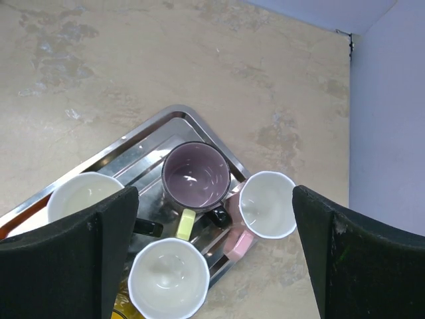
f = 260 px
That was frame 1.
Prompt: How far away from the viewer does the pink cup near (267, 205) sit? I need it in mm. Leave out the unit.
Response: 374

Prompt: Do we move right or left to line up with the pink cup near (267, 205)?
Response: right

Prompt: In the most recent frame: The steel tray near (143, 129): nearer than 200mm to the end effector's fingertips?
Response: No.

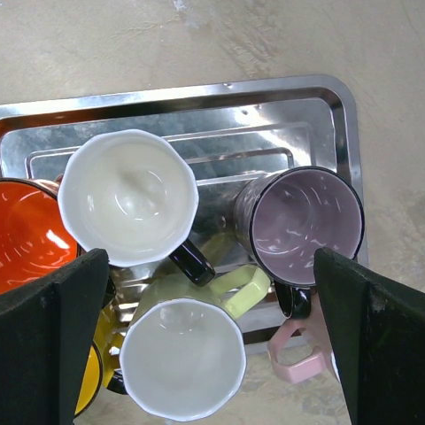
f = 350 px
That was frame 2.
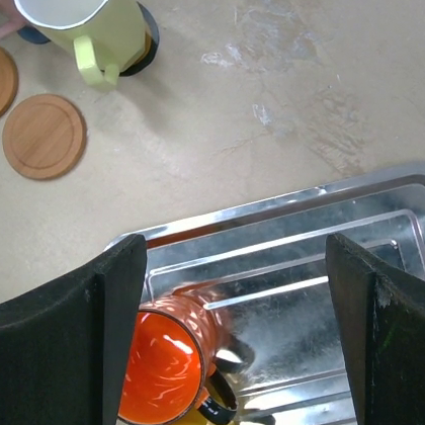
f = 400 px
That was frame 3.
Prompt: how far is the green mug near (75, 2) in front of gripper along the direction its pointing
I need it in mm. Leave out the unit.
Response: 265

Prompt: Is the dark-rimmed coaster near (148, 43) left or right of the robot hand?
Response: left

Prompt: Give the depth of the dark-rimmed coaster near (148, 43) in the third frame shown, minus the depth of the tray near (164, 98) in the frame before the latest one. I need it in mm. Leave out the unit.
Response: 98

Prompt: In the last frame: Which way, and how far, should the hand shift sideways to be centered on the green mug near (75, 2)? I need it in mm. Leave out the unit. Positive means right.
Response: -140

